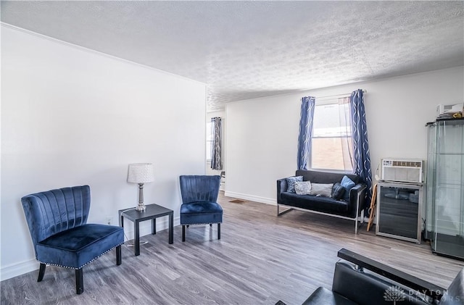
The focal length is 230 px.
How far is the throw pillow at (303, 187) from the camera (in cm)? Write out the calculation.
Opposite edges: (294, 187), (311, 187)
True span ≈ 33.2 cm
Span in the image = 311 - 294 = 17 px
Depth = focal length * true span / span in the image = 230 * 33.2 / 17 = 449.2 cm
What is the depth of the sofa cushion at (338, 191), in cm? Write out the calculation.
Opposite edges: (338, 182), (338, 200)
True span ≈ 30.8 cm
Span in the image = 200 - 182 = 18 px
Depth = focal length * true span / span in the image = 230 * 30.8 / 18 = 393.6 cm
